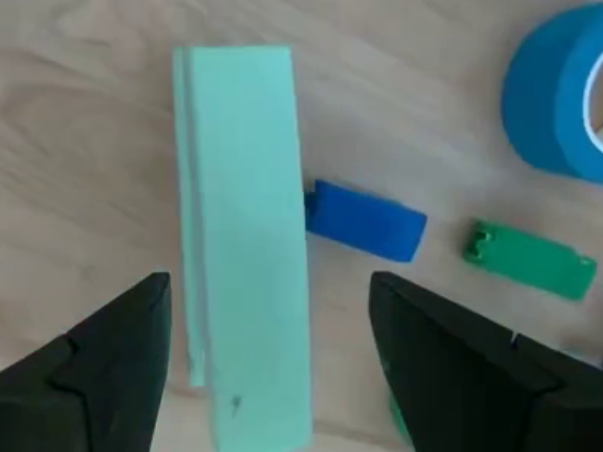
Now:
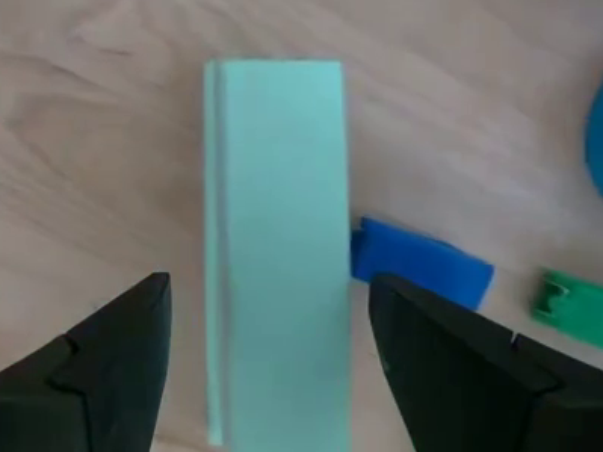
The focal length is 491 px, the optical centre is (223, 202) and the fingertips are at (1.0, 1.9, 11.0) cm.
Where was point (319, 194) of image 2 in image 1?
[278, 169]
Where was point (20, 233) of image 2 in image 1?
[14, 210]
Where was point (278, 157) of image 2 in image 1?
[241, 130]
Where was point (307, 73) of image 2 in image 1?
[262, 58]
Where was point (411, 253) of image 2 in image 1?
[358, 208]
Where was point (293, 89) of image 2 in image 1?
[251, 74]
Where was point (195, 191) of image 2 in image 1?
[170, 166]
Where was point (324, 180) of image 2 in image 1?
[281, 156]
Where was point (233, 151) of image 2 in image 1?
[204, 127]
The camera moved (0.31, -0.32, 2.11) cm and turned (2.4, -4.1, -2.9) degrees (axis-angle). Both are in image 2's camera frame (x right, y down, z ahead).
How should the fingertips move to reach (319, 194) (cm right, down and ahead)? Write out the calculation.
Match in image 1: (278, 169)
Lens distortion: small
With the camera's turn undone = (278, 169) rotated by (-2.4, 4.1, 2.9) degrees = (315, 193)
Parallax in x = 315 - 319 = -4 px, too small to triangulate
Depth ~ 11.1 cm
Right of the camera = (x - centre x) * depth / focal length = (319 - 223) * 11.1 / 491 = 2.2 cm
Down from the camera = (y - centre y) * depth / focal length = (194 - 202) * 11.1 / 491 = -0.2 cm
From the fingertips = (right, down, depth) - fingertips = (2.2, -0.2, 11.1) - (1.0, 1.9, 11.0) = (1.2, -2.1, 0.1) cm
Would closing now pinch that exact spot? no
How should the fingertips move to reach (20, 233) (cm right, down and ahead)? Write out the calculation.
Match in image 1: (14, 210)
Lens distortion: small
With the camera's turn undone = (14, 210) rotated by (-2.4, 4.1, 2.9) degrees = (53, 221)
Parallax in x = 53 - 20 = 33 px
Pixels from centre = 53 - 223 = -170 px
Depth = (focal length * move right - pixels from centre * move ahead) / parallax = (491 * 0.31 - (-170) * 2.11) / 33 = (152.21 - (-358.7)) / 33 = 510.91 / 33 = 15.5 cm
Right of the camera = (x - centre x) * depth / focal length = (20 - 223) * 15.5 / 491 = -6.4 cm
Down from the camera = (y - centre y) * depth / focal length = (233 - 202) * 15.5 / 491 = 1.0 cm
From the fingertips = (right, down, depth) - fingertips = (-6.4, 1.0, 15.5) - (1.0, 1.9, 11.0) = (-7.4, -0.9, 4.5) cm
Would closing now pinch that exact spot? no
